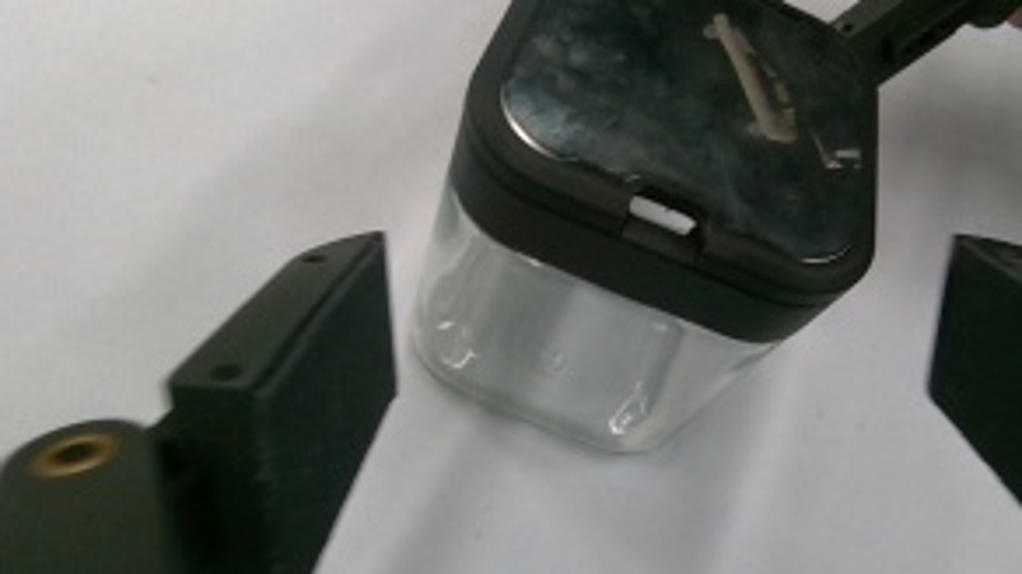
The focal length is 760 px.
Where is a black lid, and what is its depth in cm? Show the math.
Position in the image: (666, 148)
Edges: (489, 57), (873, 219)
Apparent size = √((873 - 489)² + (219 - 57)²) = 417 px
Actual size ≈ 7.1 cm
Depth = focal length × actual size / apparent size = 760 × 7.1 / 417 = 12.9 cm
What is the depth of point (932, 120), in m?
0.308
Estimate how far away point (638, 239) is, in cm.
11.7
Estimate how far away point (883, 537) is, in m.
0.198
